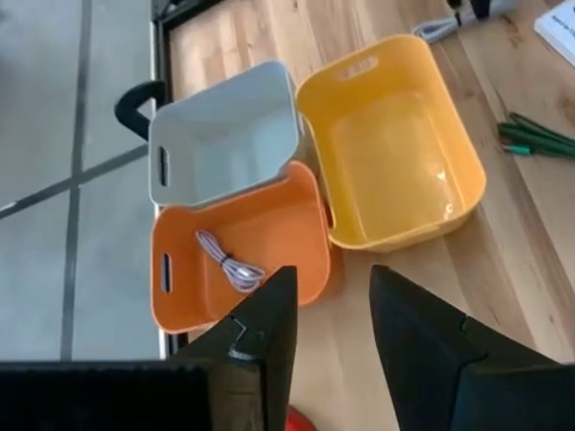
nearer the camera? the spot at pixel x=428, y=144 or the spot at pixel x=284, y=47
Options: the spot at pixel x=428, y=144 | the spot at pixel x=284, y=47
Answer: the spot at pixel x=428, y=144
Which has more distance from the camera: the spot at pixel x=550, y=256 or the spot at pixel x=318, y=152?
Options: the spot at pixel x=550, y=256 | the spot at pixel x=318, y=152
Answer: the spot at pixel x=318, y=152
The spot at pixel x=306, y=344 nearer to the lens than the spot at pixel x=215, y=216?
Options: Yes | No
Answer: Yes
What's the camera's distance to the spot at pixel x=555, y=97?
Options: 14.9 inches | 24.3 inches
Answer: 14.9 inches
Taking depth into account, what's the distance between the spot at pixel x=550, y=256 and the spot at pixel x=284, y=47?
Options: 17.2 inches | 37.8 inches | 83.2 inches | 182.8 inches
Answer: 17.2 inches
